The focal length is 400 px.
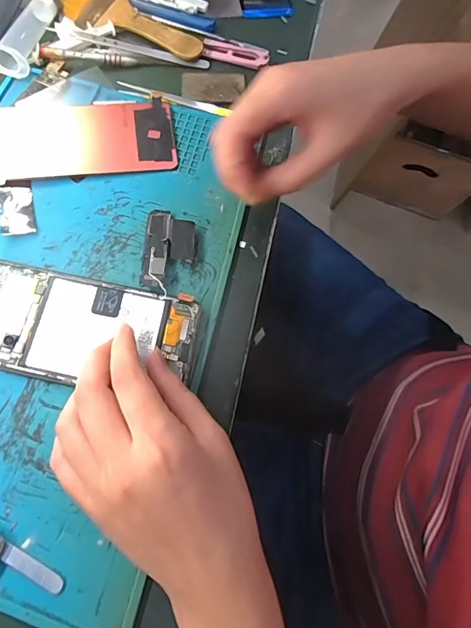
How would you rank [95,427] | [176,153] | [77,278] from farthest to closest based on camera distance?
[176,153] > [77,278] > [95,427]

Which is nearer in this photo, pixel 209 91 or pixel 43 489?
pixel 43 489

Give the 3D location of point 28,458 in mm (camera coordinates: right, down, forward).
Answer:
(-134, 89, 249)

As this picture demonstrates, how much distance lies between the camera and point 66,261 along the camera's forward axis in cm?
28.1

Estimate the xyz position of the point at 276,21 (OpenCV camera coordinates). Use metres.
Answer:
(0.042, -0.309, 0.383)

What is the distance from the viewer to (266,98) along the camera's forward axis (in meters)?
0.22

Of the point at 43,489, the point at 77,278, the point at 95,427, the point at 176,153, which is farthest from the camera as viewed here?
the point at 176,153

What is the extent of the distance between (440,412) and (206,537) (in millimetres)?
232

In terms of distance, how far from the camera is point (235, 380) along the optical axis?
290 mm

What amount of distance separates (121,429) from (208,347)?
9.3 cm

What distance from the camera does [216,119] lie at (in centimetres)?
33.6

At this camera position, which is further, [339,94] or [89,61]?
[89,61]

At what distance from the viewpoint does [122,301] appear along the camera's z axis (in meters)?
0.28

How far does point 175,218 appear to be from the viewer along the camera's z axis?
306 millimetres

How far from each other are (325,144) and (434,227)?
1.12 meters

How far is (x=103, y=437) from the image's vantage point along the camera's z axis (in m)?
0.21

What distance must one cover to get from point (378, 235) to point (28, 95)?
3.572ft

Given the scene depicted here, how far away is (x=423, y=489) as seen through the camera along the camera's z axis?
34.7 cm

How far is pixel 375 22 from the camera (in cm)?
155.2

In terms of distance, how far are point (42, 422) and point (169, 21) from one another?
1.275ft

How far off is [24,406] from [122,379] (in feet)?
0.30

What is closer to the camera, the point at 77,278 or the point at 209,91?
the point at 77,278

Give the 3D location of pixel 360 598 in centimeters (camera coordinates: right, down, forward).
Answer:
(10.0, 24.1, 42.4)
